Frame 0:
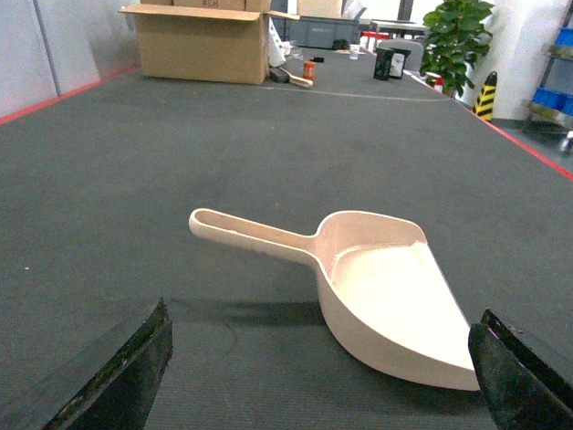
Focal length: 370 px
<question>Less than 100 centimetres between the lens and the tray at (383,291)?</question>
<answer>Yes</answer>
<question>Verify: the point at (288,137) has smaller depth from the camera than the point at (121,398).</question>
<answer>No</answer>
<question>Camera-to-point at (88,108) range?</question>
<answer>It's 116.2 centimetres away.</answer>
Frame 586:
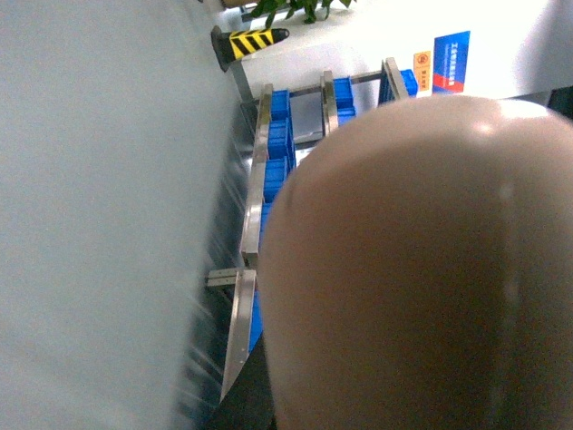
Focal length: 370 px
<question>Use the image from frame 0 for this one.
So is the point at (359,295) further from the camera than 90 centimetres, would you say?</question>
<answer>No</answer>
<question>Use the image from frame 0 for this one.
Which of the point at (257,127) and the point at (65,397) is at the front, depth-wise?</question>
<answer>The point at (65,397) sits closer.</answer>
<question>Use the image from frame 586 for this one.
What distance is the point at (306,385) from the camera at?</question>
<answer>I'd say 7.7 centimetres.</answer>
